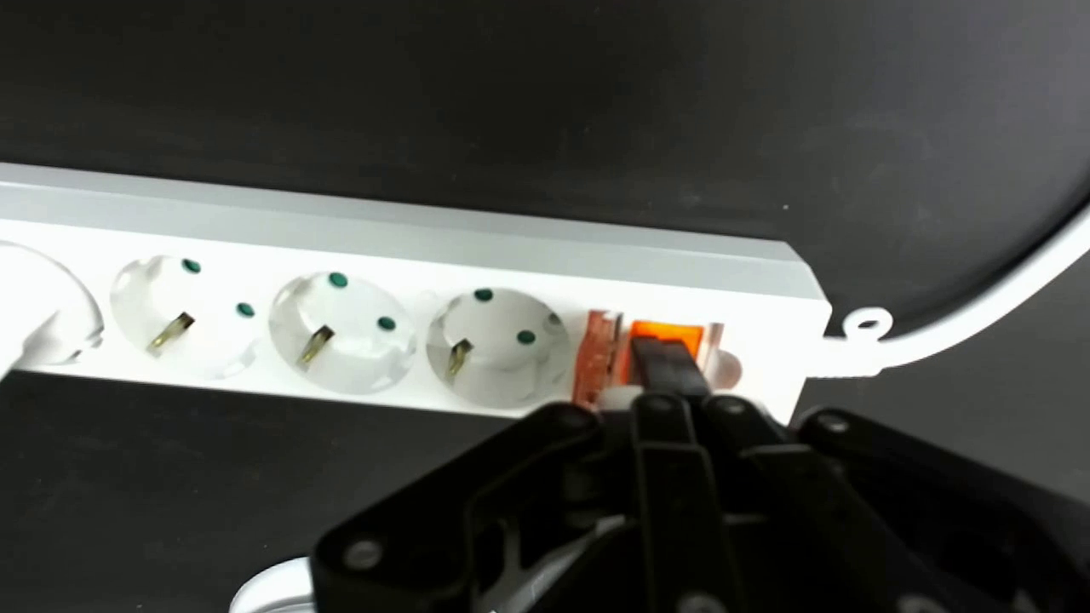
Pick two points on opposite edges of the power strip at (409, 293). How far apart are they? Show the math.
Real size: about 5.9 cm
Edges: (398, 405), (418, 205)
Size in pixels = sqrt((418 - 398)^2 + (405 - 205)^2) = 201 px
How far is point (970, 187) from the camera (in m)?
0.182
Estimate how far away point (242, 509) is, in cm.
26.3
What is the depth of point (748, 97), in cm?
17.1
